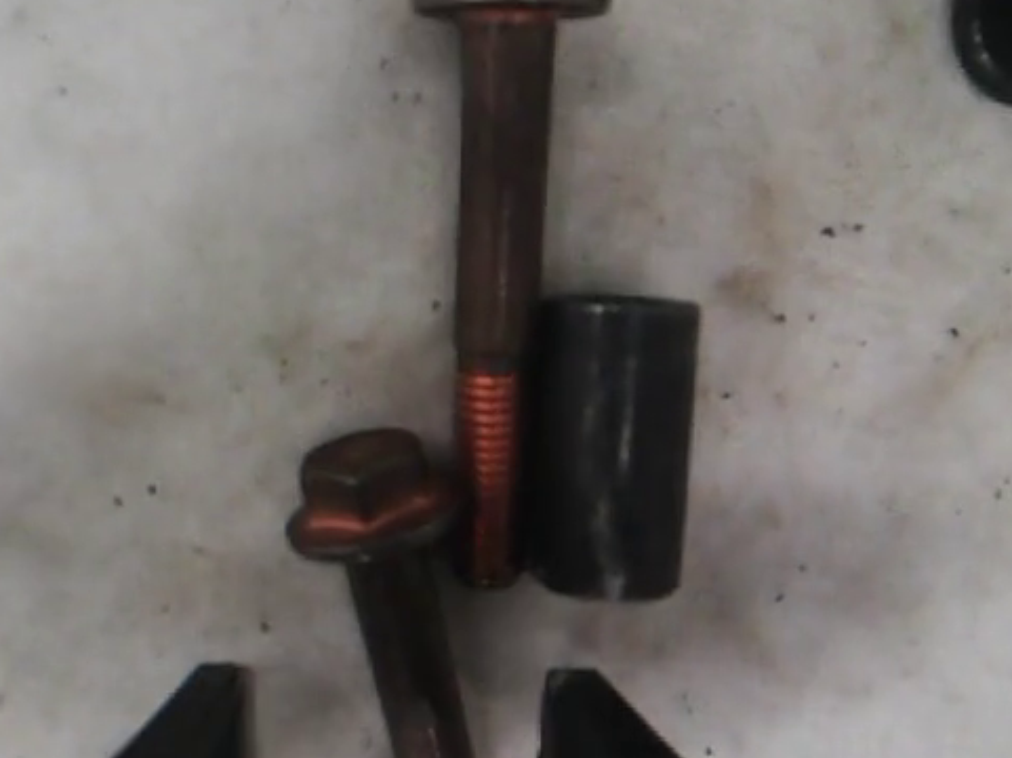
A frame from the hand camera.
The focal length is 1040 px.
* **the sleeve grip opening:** 2 cm
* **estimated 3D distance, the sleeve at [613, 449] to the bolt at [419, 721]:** 4 cm
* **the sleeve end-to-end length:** 3 cm
